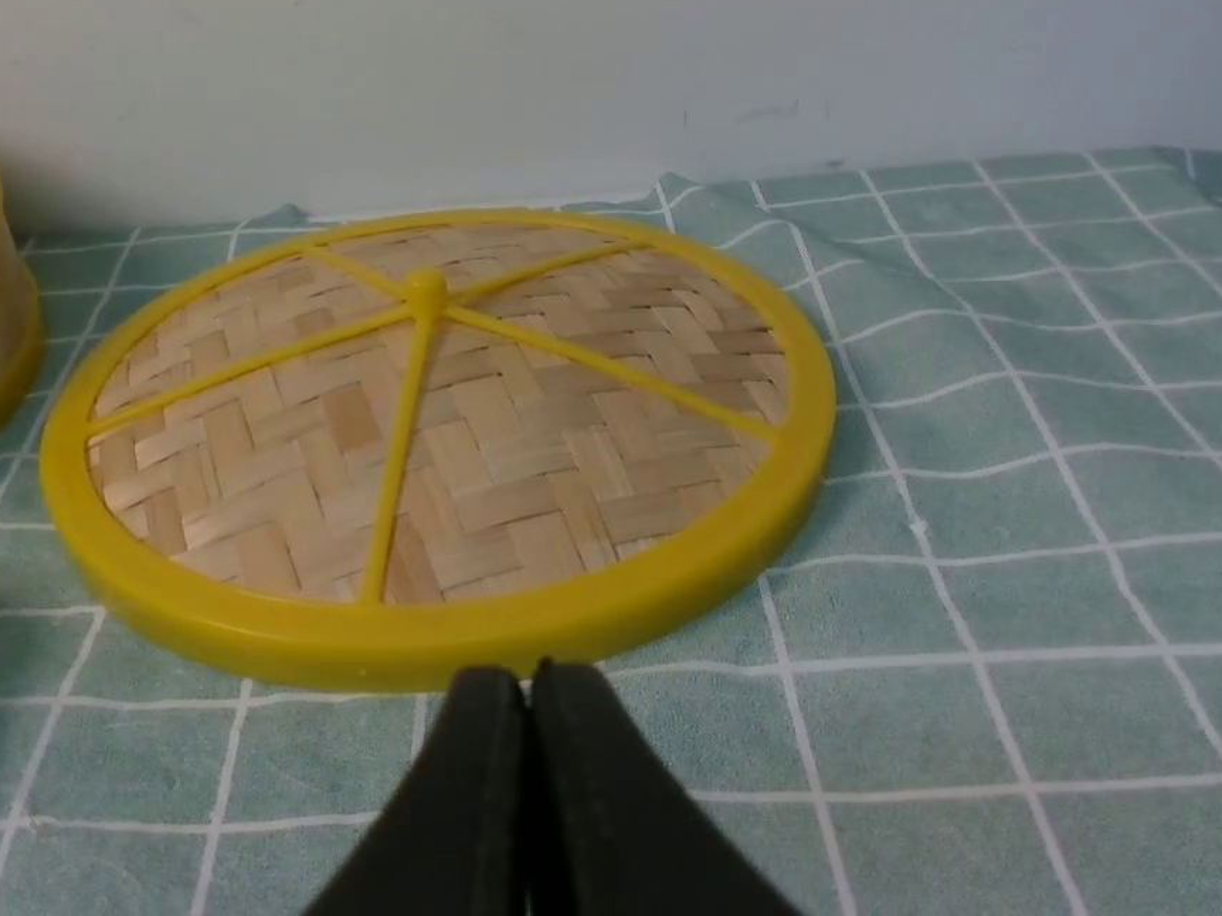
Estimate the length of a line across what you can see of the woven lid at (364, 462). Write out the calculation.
Real size ≈ 23.9 cm
Edge pixels: (59, 521), (830, 374)
Apparent size = √((830 − 59)² + (521 − 374)²) = 785 px
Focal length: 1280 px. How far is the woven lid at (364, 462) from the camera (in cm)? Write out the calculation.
Distance = focal length × real size / apparent size = 1280 × 23.9 / 785 = 39.0 cm
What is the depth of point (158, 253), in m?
0.56
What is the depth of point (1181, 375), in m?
0.41
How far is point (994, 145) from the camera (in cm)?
55.1
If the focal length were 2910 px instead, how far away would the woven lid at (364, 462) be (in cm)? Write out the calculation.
Distance = focal length × real size / apparent size = 2910 × 23.9 / 785 = 88.6 cm
